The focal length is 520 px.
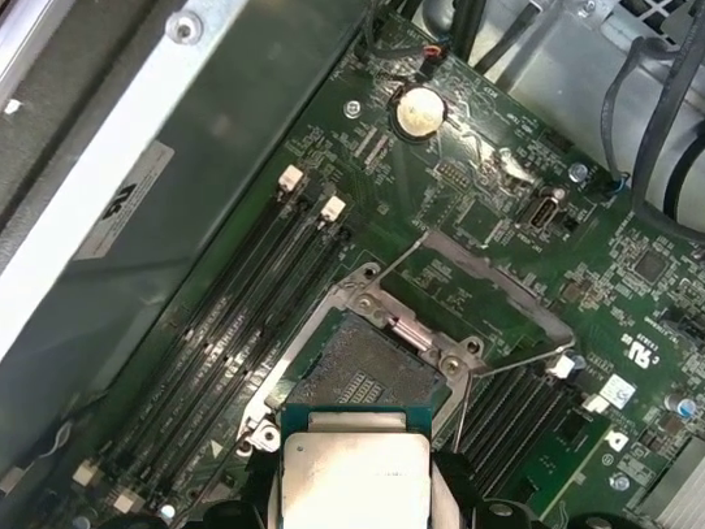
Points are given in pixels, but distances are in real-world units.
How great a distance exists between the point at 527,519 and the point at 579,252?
149 millimetres

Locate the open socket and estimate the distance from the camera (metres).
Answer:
(367,365), 0.223 metres

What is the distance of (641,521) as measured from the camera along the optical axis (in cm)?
23.9

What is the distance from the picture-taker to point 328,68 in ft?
0.70

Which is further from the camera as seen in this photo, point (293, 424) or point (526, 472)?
point (526, 472)

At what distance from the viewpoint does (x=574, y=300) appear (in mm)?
232

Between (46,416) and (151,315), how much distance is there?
0.06m

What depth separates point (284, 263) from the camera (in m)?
0.22

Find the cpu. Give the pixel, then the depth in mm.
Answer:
[357, 494], 150 mm

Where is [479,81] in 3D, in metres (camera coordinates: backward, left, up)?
(-0.224, -0.054, 0.078)

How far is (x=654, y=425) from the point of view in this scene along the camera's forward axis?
0.782 feet

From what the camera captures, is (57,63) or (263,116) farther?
(263,116)

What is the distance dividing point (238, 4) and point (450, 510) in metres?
0.12

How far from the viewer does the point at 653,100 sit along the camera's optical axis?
24.4cm

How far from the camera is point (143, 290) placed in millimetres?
177

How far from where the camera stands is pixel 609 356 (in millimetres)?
235

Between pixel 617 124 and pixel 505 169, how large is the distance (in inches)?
2.41

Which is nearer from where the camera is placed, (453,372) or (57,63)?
(57,63)

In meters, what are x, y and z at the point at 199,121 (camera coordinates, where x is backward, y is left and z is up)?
(-0.119, 0.036, 0.033)
